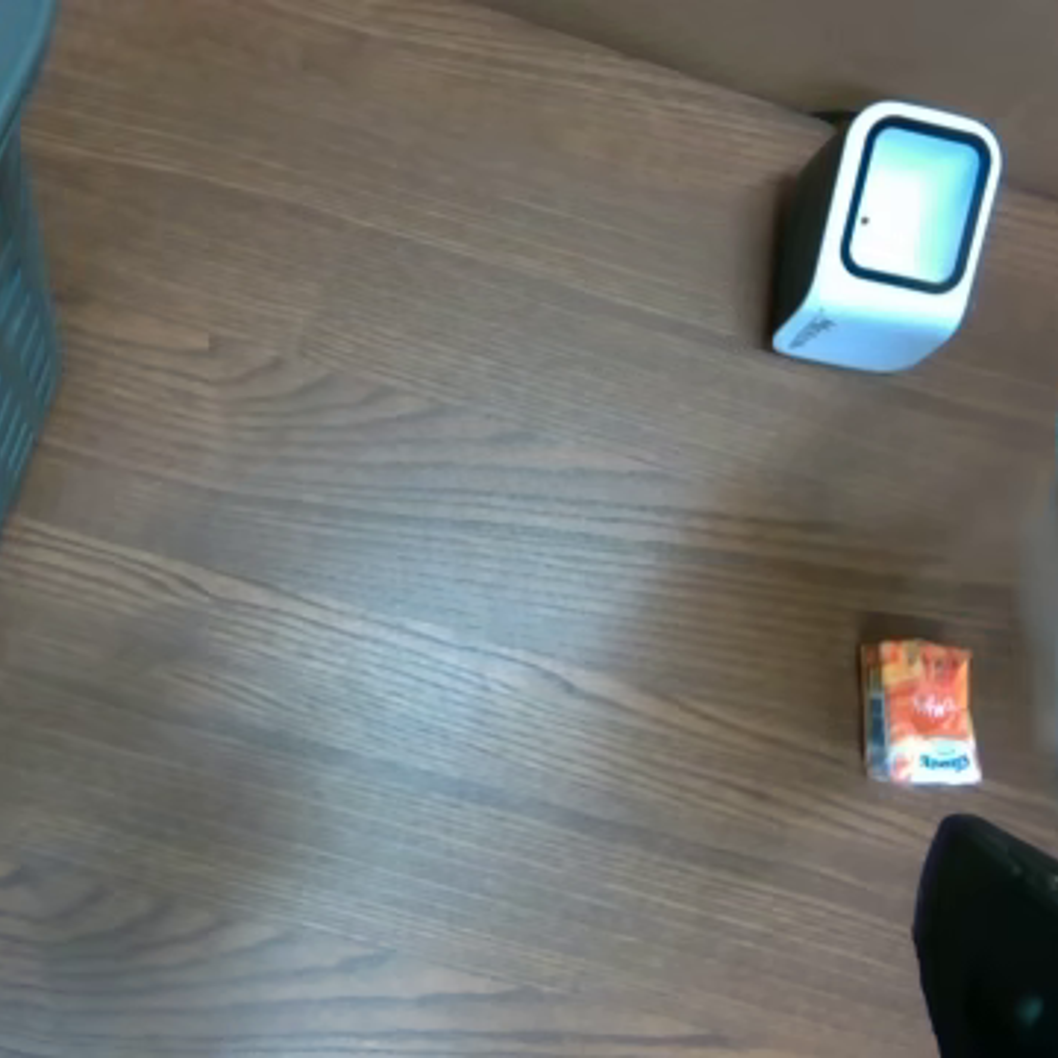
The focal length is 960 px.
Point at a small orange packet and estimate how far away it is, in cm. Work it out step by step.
Location: (915, 674)
Opposite edges: (917, 643), (923, 784)
Size in the image = √((923 − 917)² + (784 − 643)²) = 141 px
Actual size ≈ 7.4 cm
Distance from the camera = focal length × actual size / size in the image = 960 × 7.4 / 141 = 50.4 cm
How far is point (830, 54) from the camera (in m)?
0.554
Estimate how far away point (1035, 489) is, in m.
0.574
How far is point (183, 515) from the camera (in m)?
0.501
